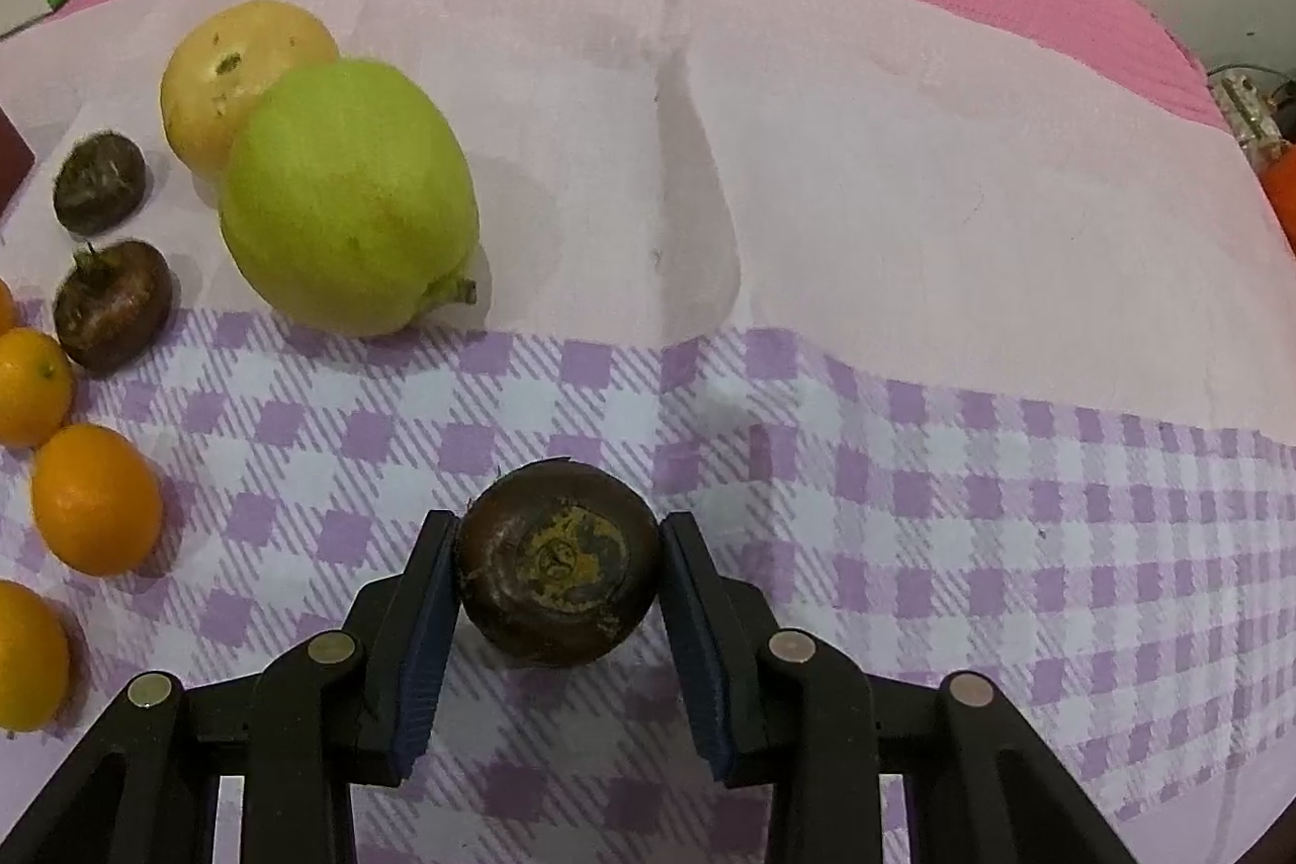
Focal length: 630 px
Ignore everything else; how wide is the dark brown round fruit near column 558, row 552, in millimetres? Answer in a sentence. The real width of the dark brown round fruit near column 558, row 552 is roughly 37 mm.
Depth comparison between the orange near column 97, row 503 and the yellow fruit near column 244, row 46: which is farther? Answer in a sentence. From the camera's viewpoint, the farther of the orange near column 97, row 503 and the yellow fruit near column 244, row 46 is the yellow fruit.
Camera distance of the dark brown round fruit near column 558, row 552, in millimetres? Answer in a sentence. Seen from the camera, the dark brown round fruit near column 558, row 552 lies at a depth of 103 mm.
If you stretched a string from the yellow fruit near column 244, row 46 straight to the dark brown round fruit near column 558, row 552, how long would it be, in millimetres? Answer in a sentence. The Euclidean distance from the yellow fruit near column 244, row 46 to the dark brown round fruit near column 558, row 552 measures 178 mm.
